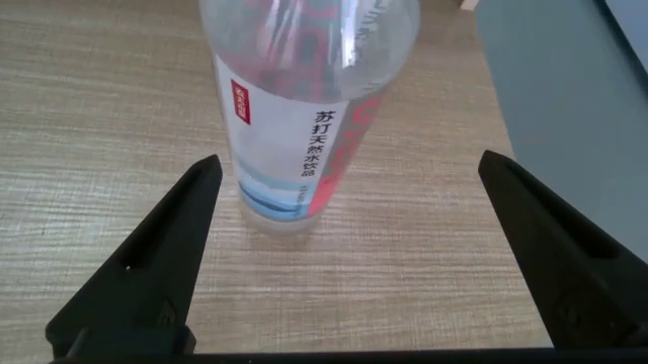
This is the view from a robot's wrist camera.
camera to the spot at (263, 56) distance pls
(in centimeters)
7.8 cm
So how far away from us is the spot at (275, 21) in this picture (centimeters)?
7.3 cm
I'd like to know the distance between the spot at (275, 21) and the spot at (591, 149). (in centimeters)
154.1 cm
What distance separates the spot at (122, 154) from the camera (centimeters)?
22.1 cm
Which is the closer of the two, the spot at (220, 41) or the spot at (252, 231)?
The spot at (220, 41)
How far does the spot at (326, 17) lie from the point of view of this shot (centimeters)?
7.2 cm
